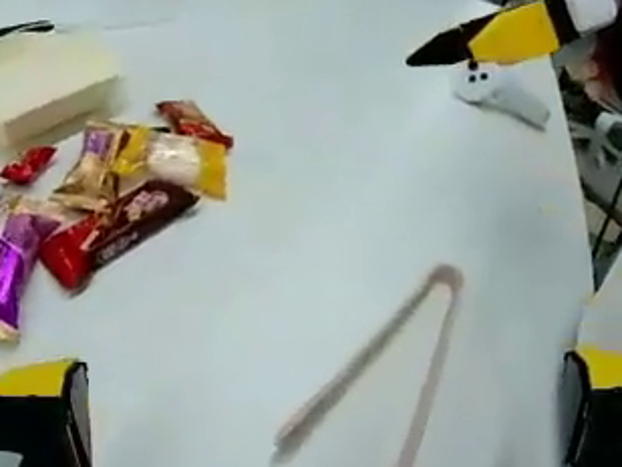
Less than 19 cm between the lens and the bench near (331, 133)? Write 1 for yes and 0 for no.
0
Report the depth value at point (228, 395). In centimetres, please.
Approximately 17.1 cm
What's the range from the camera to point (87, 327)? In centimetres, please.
Approximately 17.8 cm
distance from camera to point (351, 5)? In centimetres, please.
Approximately 81.7 cm
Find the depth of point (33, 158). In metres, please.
Approximately 0.240 m
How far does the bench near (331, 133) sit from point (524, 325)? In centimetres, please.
Approximately 22.1 cm
